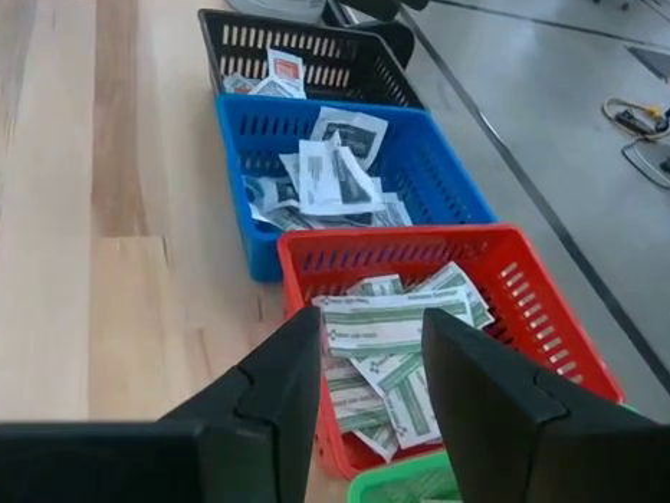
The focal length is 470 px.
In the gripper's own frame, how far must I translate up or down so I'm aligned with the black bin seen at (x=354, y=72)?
Up 5.5 cm.
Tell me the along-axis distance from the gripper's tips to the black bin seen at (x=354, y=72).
About 34.6 cm.
